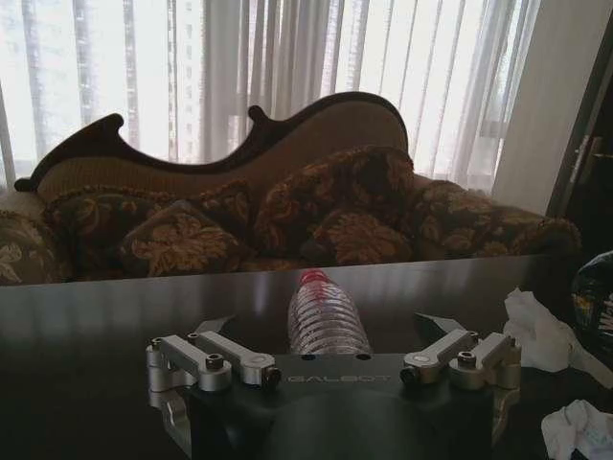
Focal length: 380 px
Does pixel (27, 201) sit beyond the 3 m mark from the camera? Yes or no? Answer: No
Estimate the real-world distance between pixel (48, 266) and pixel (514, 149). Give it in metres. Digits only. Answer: 2.32
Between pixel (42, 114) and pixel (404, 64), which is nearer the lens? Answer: pixel (42, 114)
